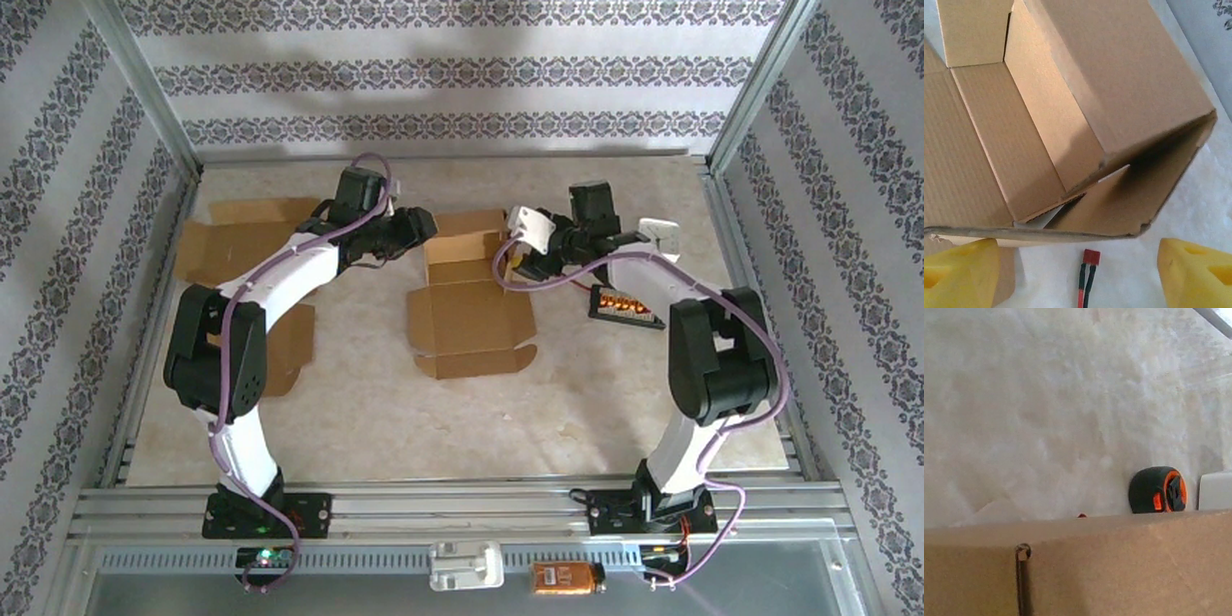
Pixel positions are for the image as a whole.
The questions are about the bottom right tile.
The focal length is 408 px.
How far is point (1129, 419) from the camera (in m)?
0.387
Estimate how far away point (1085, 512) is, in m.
0.337
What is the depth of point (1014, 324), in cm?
28.9
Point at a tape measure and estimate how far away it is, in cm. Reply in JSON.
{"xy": [1158, 489], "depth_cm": 35.8}
